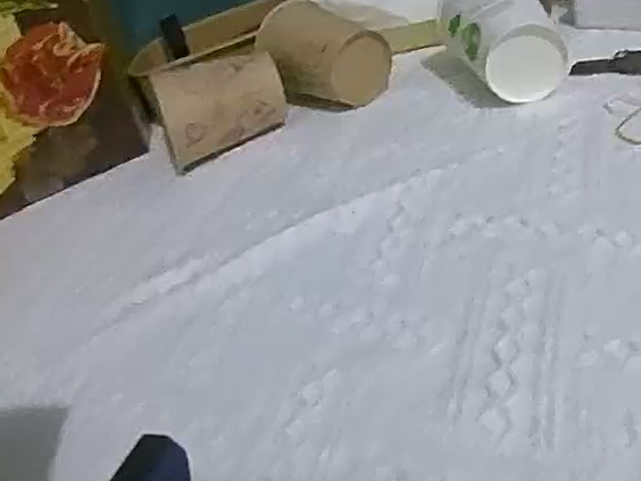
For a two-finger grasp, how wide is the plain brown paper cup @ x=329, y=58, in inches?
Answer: 2.5
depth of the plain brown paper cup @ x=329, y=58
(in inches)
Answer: 17.9
